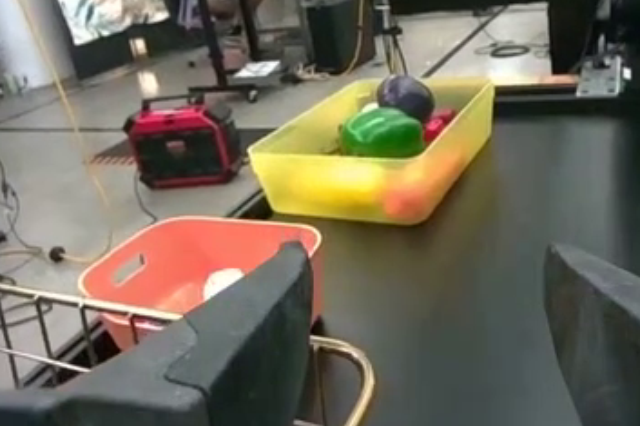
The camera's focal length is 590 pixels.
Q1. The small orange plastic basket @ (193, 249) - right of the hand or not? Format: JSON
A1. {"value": false}

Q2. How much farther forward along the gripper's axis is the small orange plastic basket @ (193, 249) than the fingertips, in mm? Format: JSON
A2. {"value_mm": 314}

